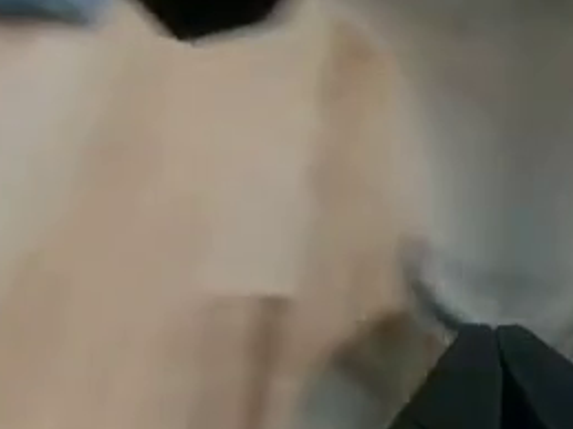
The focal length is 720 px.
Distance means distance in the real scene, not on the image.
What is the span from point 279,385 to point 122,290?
63mm

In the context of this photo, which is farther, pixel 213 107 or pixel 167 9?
pixel 213 107

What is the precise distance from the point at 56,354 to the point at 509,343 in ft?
0.52

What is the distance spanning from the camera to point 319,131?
0.957 ft

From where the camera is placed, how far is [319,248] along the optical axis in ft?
0.79

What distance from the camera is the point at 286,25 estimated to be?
1.174 ft

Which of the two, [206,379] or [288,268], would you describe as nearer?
[206,379]

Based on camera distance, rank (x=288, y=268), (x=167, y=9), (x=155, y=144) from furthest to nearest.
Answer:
1. (x=155, y=144)
2. (x=288, y=268)
3. (x=167, y=9)

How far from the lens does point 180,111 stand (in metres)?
0.31

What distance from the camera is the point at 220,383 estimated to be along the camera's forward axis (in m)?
0.21

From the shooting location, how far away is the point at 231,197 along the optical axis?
26.5 cm

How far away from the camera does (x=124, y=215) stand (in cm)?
26.2

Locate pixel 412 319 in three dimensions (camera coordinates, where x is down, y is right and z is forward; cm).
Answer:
(3.2, 3.9, 21.6)

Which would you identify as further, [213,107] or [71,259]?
[213,107]

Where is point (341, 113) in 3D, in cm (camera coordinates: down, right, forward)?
(-4.1, 2.4, 30.0)

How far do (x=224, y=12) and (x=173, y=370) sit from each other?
3.99 inches

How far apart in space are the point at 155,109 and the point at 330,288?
12.5 cm

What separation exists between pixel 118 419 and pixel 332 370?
5.8 cm

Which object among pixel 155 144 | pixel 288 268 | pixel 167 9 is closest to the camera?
pixel 167 9

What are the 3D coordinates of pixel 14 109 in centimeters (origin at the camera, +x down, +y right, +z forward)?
(-4.2, -10.7, 31.7)

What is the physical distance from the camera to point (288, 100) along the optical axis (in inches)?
12.20

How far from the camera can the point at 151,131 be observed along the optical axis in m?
0.30

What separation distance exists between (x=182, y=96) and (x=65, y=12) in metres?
0.09
